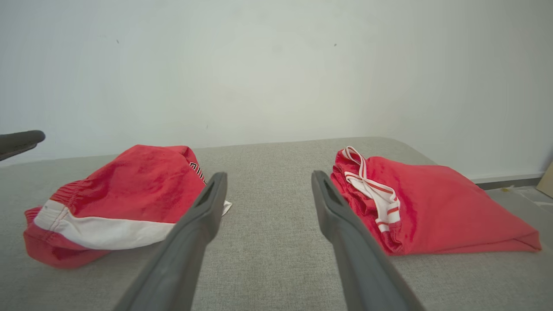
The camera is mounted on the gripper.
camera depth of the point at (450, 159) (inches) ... 29
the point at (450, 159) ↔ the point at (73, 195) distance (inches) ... 39
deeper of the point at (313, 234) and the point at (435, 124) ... point at (435, 124)
